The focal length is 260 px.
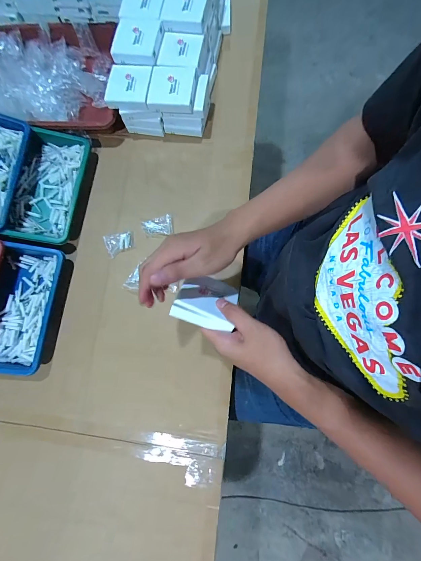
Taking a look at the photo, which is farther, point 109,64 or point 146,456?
point 109,64

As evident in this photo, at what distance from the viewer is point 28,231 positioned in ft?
1.691

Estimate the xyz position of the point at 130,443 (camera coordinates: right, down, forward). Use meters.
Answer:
(-0.142, 0.289, 0.457)

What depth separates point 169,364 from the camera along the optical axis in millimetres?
484

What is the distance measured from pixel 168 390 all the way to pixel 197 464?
0.131 meters

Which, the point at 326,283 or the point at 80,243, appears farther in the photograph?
the point at 80,243

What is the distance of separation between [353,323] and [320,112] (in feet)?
5.662

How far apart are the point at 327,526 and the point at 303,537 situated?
107mm

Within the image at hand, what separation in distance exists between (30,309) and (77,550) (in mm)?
423

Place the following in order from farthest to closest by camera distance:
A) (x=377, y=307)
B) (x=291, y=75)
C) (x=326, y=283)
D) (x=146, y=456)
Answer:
(x=291, y=75) > (x=146, y=456) > (x=326, y=283) > (x=377, y=307)

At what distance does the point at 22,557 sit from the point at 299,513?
3.329ft

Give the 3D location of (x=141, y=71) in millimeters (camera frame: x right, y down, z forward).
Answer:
(-130, -396, 488)

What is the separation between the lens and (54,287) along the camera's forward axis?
1.668 feet

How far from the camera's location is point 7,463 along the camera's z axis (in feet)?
1.504

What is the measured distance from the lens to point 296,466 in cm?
107.1

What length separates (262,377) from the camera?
1.056 ft

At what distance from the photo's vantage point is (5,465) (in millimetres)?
458

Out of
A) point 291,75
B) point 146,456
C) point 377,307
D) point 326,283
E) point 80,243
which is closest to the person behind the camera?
point 377,307

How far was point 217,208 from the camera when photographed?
1.689ft

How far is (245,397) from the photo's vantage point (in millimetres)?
464

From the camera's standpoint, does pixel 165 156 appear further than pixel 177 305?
Yes

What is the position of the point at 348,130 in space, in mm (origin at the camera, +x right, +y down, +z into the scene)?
(190, -206, 354)

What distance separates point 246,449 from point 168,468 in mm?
772
